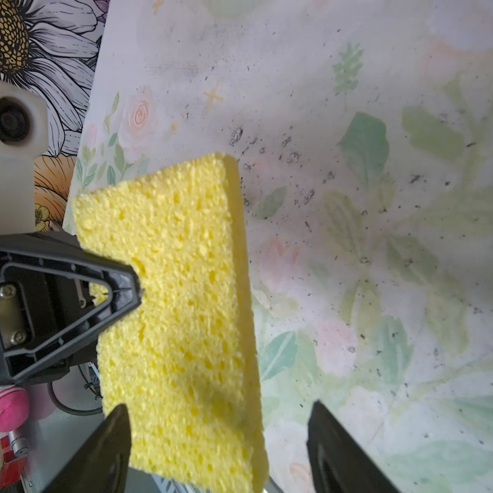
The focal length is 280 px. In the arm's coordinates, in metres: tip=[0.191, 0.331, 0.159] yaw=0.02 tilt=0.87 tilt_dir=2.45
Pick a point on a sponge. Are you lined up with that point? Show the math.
Sponge: pixel (181, 299)
Where the gripper would land if it went straight down: (241, 404)
Gap right in the picture ~ -0.019 m
Gap up in the picture ~ 0.037 m
Picture right, in the arm's axes = (cos(yaw), sin(yaw)) = (cos(0.02), sin(0.02)) = (1.000, 0.020)
Picture up, in the arm's axes = (-sin(yaw), cos(yaw)) = (-0.020, 1.000)
Move = gap right * picture right + gap up * picture up = -0.019 * (1.000, 0.020) + 0.037 * (-0.020, 1.000) = (-0.020, 0.037) m
New position = tip + move = (0.191, 0.331) + (-0.020, 0.037) = (0.171, 0.368) m
Distance to move = sqrt((-0.020)**2 + 0.037**2) = 0.042 m
Lined up (within 0.02 m)? 0.042 >= 0.02, so no
